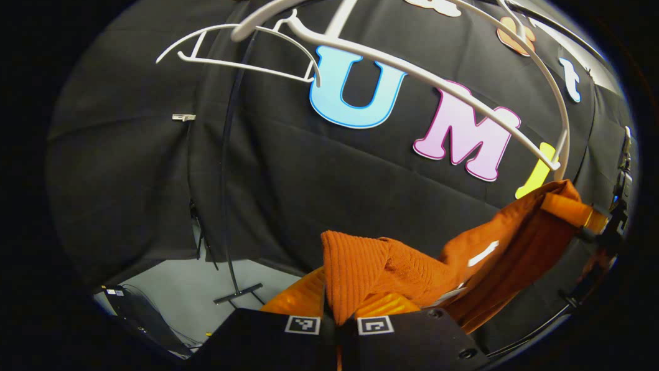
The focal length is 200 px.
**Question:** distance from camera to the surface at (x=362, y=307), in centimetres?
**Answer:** Roughly 8.3 cm from the viewpoint.

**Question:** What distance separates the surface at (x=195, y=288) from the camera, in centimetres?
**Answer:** Maybe 71.4 cm.

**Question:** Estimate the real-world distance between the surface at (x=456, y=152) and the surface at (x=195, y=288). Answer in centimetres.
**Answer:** roughly 130.1 cm

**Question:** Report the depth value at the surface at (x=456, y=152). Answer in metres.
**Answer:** It's about 0.487 m away.

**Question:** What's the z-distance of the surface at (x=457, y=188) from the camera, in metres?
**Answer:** Roughly 0.519 m from the viewpoint.

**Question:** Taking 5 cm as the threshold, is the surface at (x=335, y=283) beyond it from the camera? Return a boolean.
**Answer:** True

